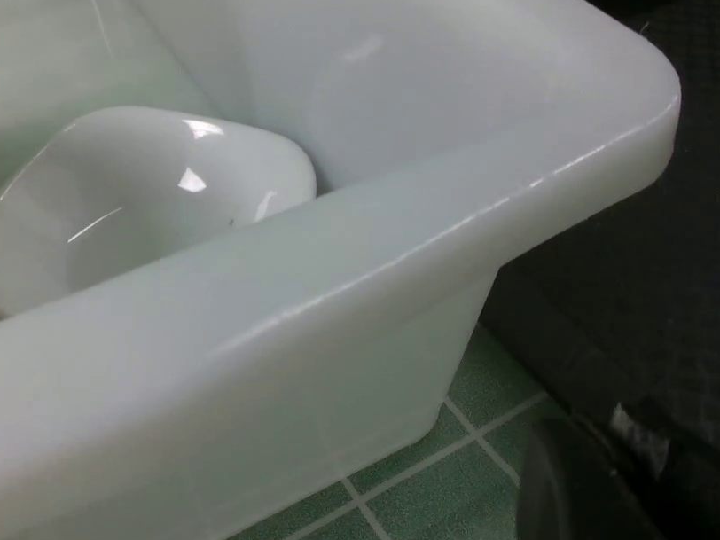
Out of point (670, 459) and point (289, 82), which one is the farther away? Point (289, 82).
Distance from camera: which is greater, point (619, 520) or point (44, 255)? Point (44, 255).
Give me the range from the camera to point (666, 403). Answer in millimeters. 311 millimeters.
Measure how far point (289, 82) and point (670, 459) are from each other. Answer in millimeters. 252 millimeters.
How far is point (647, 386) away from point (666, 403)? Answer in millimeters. 9 millimeters.
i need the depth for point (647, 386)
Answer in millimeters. 315 millimeters.
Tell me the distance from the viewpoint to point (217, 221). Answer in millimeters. 333 millimeters.
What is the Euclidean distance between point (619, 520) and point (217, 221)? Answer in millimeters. 258 millimeters.
